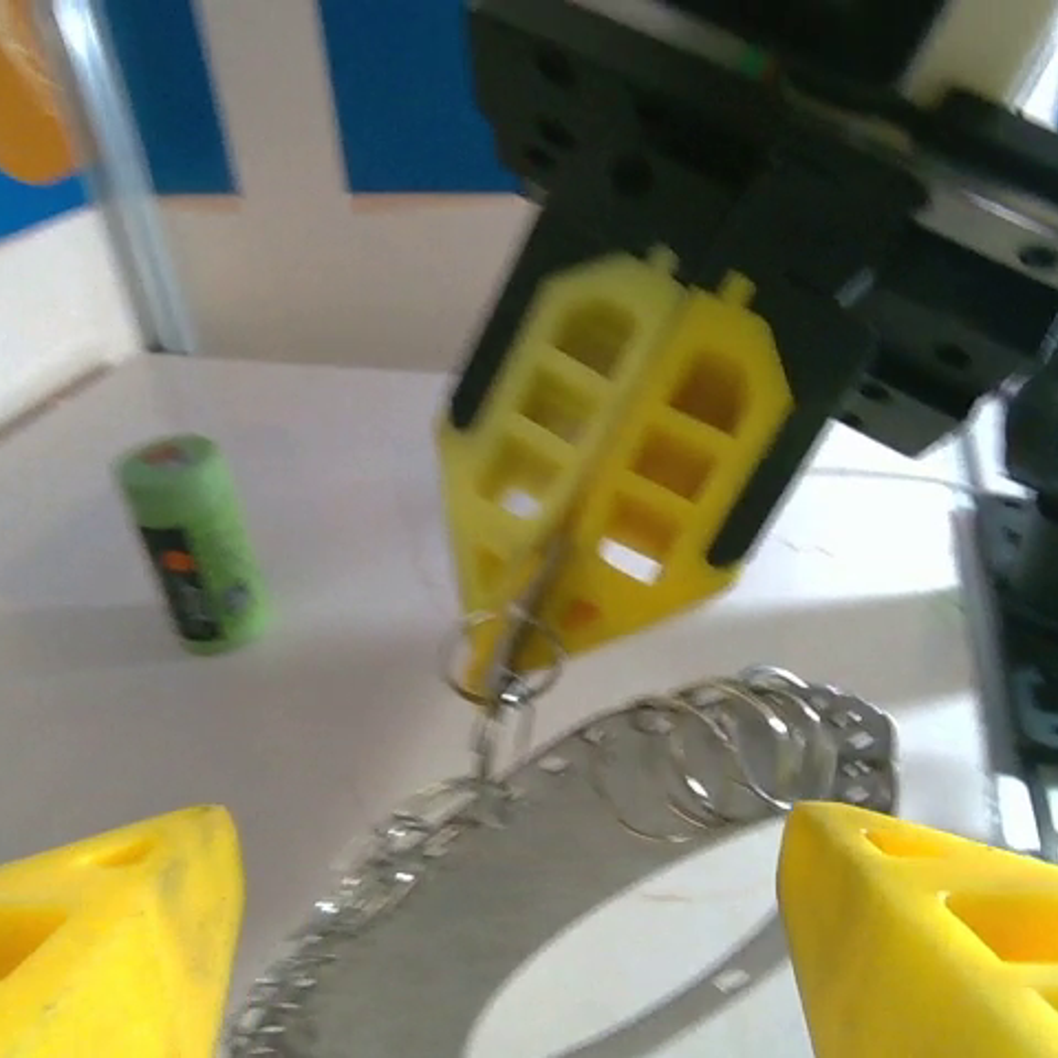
[request] Is the measured width of the green cylinder above 30 millimetres?
a: Yes
b: No
[reply] a
[request] Up or down in the image: which way must the green cylinder move to reach the metal strip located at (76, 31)?
a: down
b: up
[reply] b
[request] To be at the metal strip, must the green cylinder go farther from the camera or closer to it?
a: closer
b: farther
[reply] b
